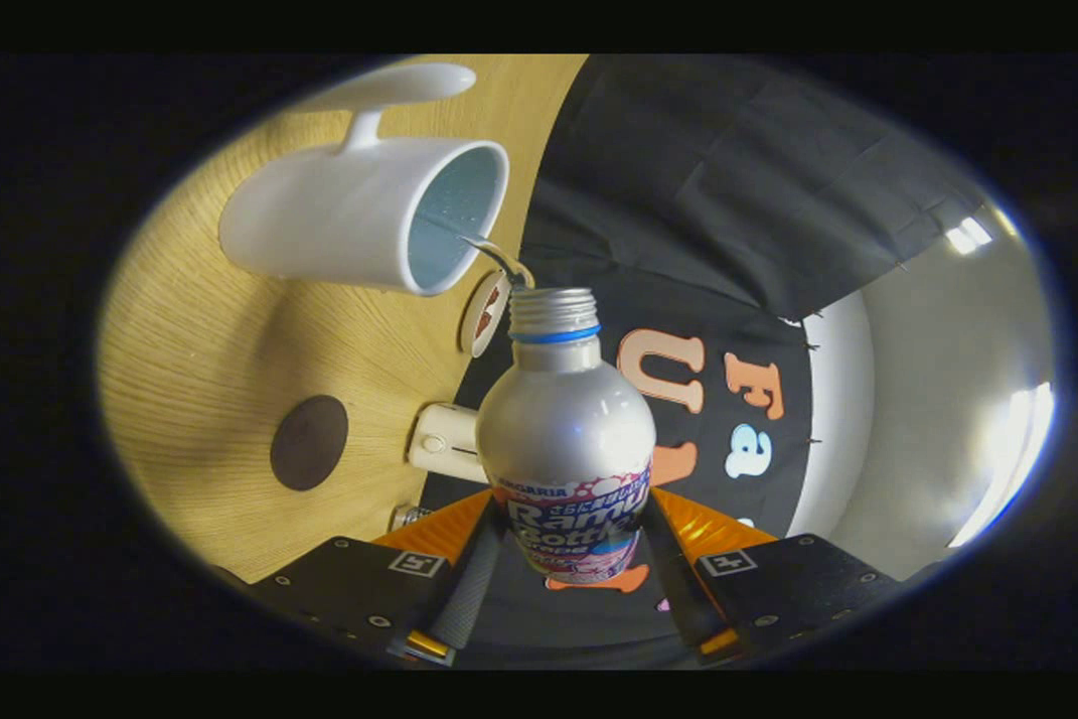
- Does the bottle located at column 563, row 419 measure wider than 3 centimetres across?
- yes
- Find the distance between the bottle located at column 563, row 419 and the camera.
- 0.095 metres
